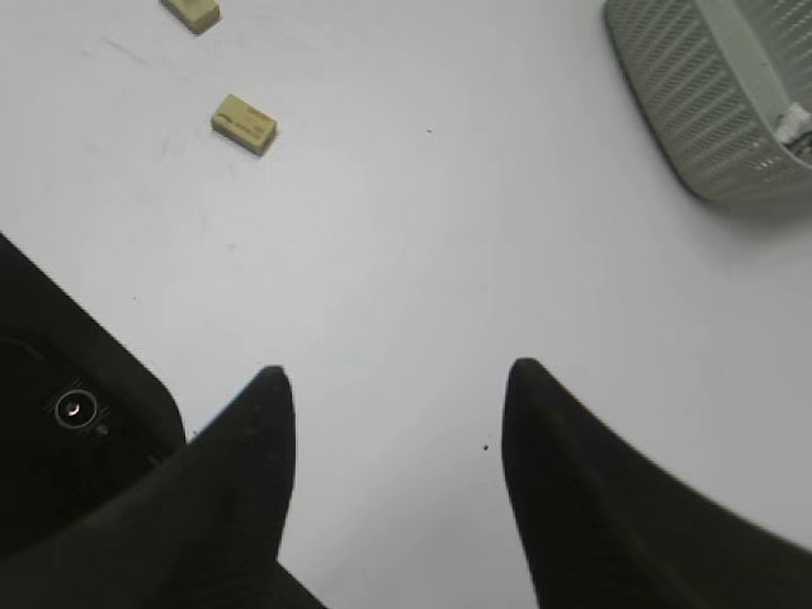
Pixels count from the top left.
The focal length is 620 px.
So if I just push forward from here, do I pass within 5 cm of the eraser at (x=245, y=126)?
Answer:
nope
Along the approach axis only, how far from the fingertips to the basket at (x=711, y=102)?
Answer:
~27.7 cm
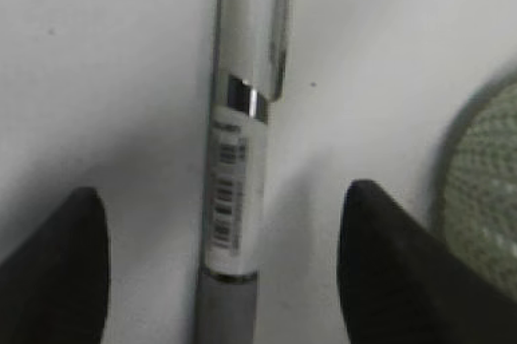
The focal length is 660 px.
Along the approach axis only, how far from the fingertips to the grey pen at (x=247, y=151)?
Answer:
~1.4 cm
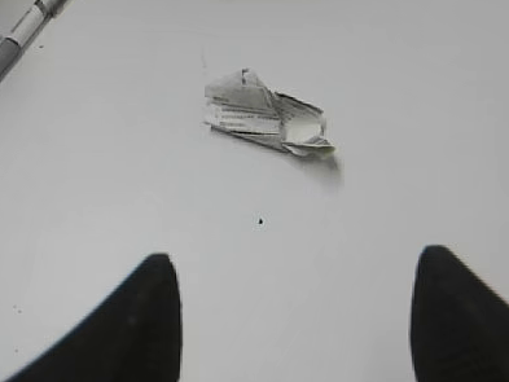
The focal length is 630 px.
Along the approach axis only, how far from the fingertips to the paper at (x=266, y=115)?
Answer:
~26.3 cm
